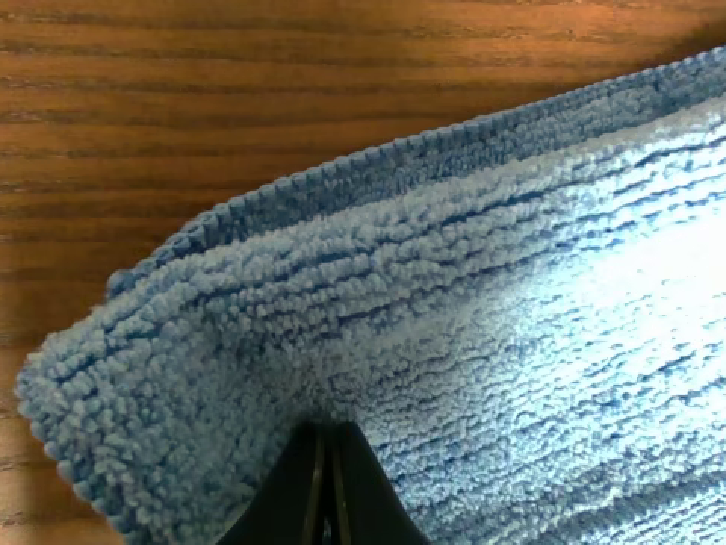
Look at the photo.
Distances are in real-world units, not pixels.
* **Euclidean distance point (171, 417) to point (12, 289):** 35 mm
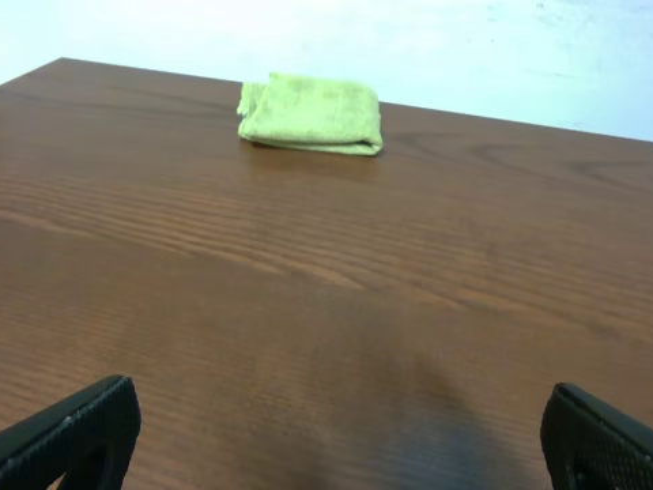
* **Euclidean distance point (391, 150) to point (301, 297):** 239 mm
